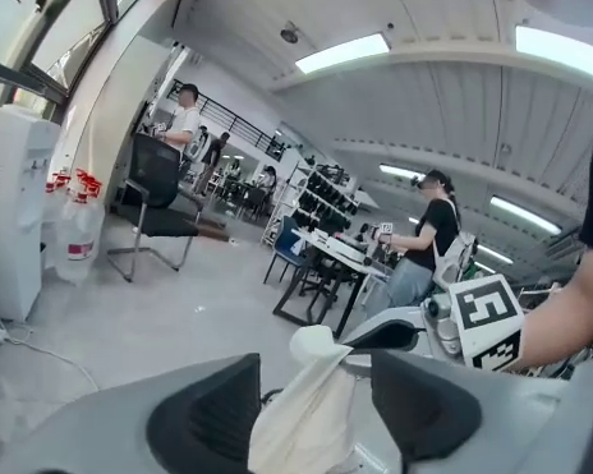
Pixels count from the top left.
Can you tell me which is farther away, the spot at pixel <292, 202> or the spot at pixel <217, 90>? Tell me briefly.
the spot at pixel <217, 90>
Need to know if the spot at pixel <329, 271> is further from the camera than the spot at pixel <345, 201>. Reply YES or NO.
NO
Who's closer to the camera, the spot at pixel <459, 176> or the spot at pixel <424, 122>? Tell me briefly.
The spot at pixel <424, 122> is closest.
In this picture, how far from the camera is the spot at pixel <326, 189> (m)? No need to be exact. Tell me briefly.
That's 4.1 m.
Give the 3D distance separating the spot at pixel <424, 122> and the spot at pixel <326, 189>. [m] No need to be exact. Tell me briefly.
It's about 2.3 m.
